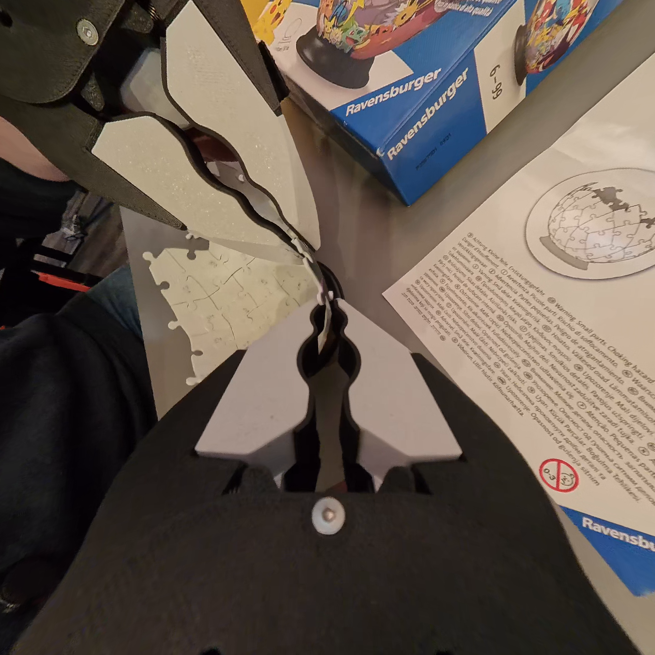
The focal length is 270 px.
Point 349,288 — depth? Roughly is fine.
I'd estimate 18 cm.
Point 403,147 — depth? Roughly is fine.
I'd estimate 13 cm.
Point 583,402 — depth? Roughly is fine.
I'd estimate 11 cm.
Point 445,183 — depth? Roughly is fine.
I'd estimate 16 cm.
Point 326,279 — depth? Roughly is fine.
I'd estimate 17 cm.
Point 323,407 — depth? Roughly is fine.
I'd estimate 17 cm.
